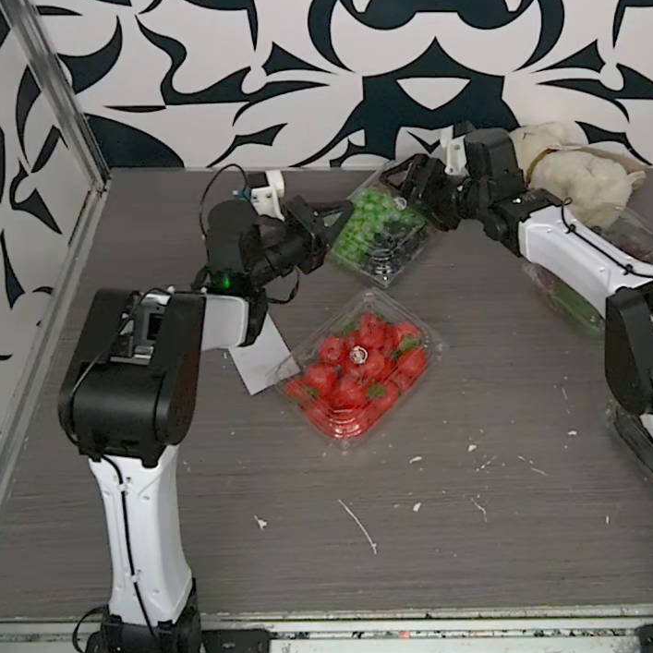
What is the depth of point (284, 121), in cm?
119.5
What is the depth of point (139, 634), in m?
0.642
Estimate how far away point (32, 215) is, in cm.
107.8
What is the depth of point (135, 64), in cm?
110.5
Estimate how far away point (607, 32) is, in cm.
108.0
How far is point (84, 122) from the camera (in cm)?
117.6
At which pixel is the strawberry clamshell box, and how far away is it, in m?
(376, 357), 0.914 m
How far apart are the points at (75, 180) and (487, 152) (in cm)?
78.5
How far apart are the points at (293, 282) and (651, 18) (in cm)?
66.0
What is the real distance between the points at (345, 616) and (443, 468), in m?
0.205
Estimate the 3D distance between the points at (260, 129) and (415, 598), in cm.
77.0
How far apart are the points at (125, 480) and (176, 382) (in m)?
0.099
